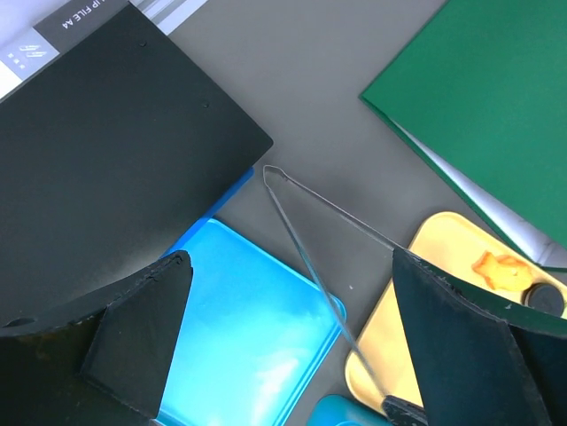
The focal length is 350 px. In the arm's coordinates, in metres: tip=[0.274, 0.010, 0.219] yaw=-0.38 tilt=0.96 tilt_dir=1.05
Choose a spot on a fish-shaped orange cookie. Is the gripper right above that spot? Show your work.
Fish-shaped orange cookie: pixel (505, 272)
Spot straight below the gripper: (254, 248)
Gap right in the picture: about 0.271 m
Gap up in the picture: about -0.029 m
Picture right, in the arm's axes = (cos(yaw), sin(yaw)) = (cos(-0.38), sin(-0.38)) = (0.929, -0.371)
Picture up, in the arm's axes = (-sin(yaw), cos(yaw)) = (0.371, 0.929)
Move = gap right * picture right + gap up * picture up = 0.271 * (0.929, -0.371) + (-0.029) * (0.371, 0.929) = (0.241, -0.127) m
Target = tip + move = (0.274, 0.010) + (0.241, -0.127) = (0.515, -0.117) m
Distance to move = sqrt(0.241^2 + (-0.127)^2) = 0.272 m
Lined up (within 0.02 m)? 0.272 >= 0.02, so no
